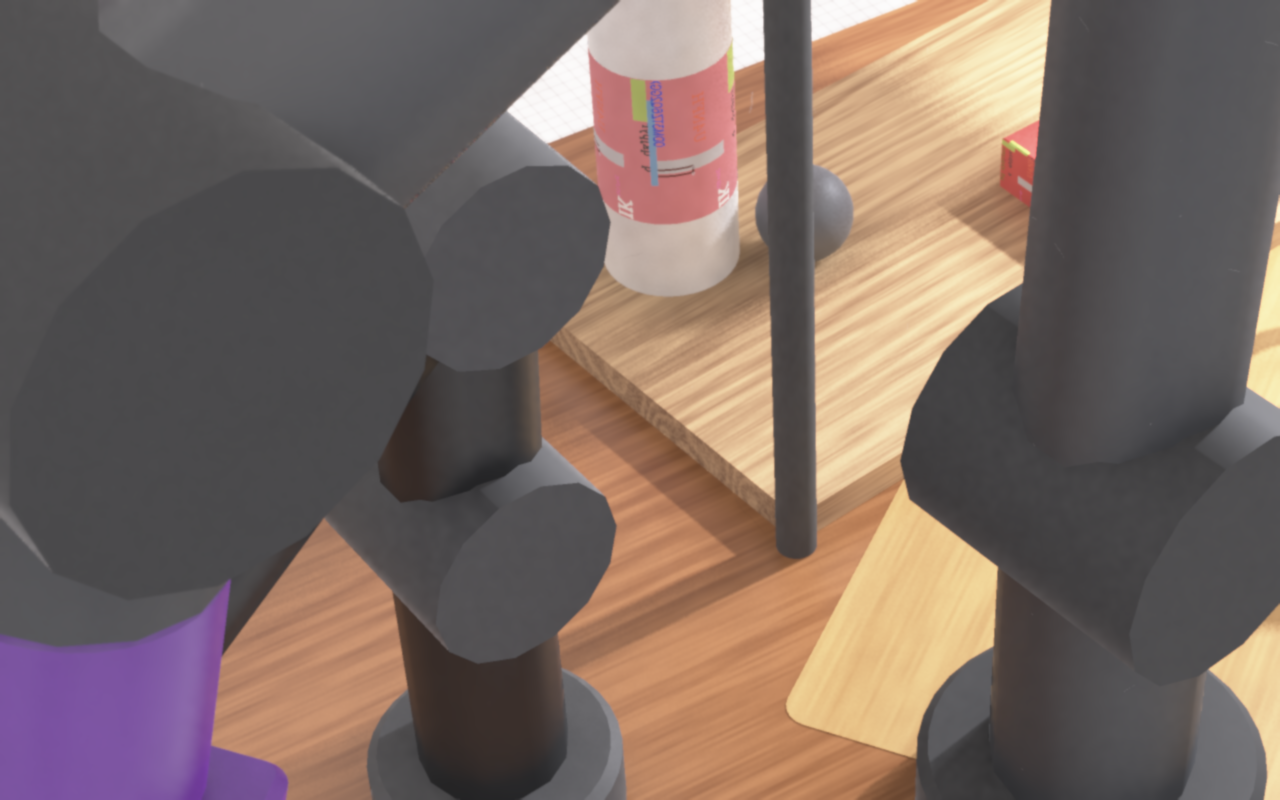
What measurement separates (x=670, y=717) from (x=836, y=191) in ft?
0.86

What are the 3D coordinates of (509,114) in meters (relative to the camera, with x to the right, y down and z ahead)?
(-0.039, -0.085, 0.839)

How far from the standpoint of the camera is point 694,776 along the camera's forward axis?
3.391ft

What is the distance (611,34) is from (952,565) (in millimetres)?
252

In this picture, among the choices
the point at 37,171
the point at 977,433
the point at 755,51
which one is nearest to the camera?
the point at 37,171

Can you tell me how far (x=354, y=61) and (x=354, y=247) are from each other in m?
0.04

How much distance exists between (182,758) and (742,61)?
2260 mm

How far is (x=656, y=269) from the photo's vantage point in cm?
120.1

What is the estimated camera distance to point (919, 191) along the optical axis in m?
1.25

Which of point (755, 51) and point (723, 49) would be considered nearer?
point (723, 49)

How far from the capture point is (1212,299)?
808 mm

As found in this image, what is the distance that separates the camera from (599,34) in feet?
3.71

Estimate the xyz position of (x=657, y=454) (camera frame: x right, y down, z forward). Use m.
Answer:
(0.007, 0.023, 1.161)

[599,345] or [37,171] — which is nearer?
[37,171]

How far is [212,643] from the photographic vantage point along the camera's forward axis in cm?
59.7

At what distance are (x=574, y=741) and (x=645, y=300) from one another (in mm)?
265

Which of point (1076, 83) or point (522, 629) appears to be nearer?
point (1076, 83)

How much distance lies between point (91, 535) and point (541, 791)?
48.6cm

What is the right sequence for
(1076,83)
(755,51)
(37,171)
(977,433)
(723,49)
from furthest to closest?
(755,51)
(723,49)
(977,433)
(1076,83)
(37,171)

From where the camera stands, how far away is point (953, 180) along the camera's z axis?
1.26m

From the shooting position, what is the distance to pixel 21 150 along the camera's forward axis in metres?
0.51

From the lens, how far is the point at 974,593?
43.06 inches

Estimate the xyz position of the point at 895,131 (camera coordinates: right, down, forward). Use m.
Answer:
(0.117, -0.123, 1.288)
